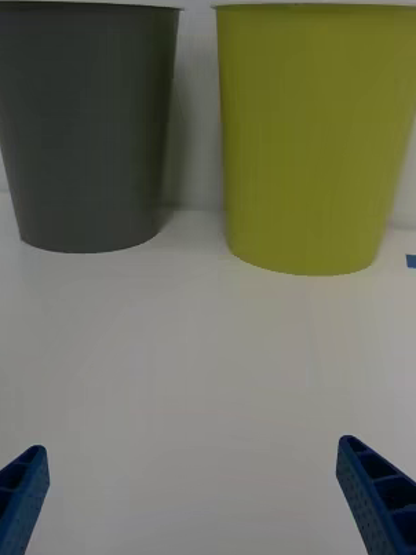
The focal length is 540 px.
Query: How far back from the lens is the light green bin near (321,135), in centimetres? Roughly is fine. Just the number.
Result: 46
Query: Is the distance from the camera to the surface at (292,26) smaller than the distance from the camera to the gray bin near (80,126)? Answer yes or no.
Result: Yes
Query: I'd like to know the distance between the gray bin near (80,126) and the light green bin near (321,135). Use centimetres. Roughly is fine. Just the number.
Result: 21
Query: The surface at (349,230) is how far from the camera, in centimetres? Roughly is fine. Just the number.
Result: 50
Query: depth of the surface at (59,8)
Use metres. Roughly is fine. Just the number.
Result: 0.44
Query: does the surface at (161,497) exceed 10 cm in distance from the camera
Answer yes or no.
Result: Yes
